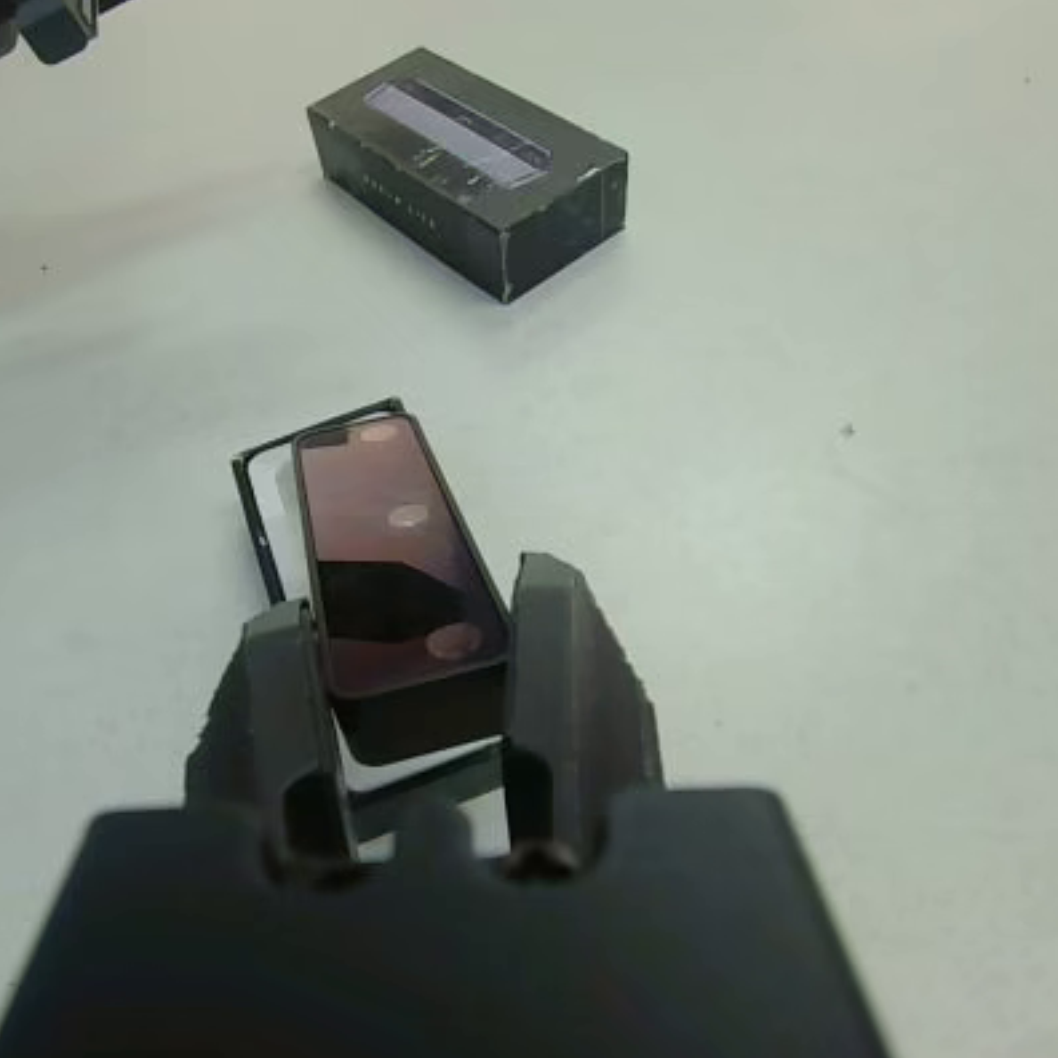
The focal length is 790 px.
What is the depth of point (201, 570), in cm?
21.7
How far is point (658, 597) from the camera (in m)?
0.20
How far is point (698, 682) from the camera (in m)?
0.18
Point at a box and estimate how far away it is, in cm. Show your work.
Position in the image: (498, 185)
Edge pixels: (417, 241), (514, 94)
Size in the image = sqrt((514 - 417)^2 + (241 - 94)^2) = 176 px
True size: about 5.9 cm
Distance from the camera = focal length * true size / size in the image = 790 * 5.9 / 176 = 26.5 cm
